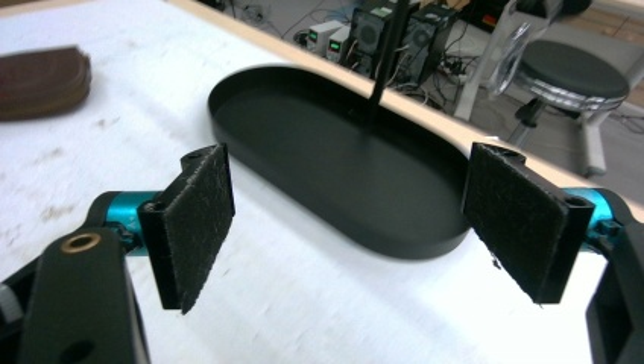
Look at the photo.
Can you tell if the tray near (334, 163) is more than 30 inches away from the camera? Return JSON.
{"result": false}
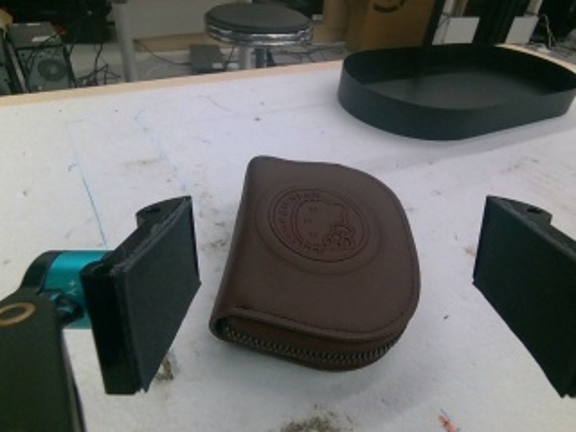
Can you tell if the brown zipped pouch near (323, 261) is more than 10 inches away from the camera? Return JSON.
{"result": false}
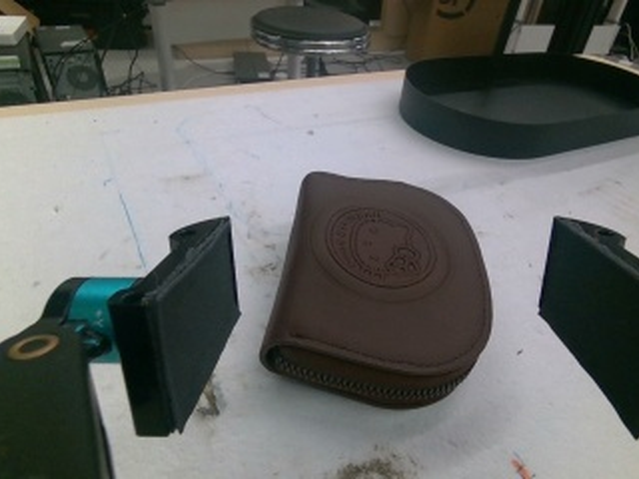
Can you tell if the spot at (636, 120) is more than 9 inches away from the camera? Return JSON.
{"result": true}
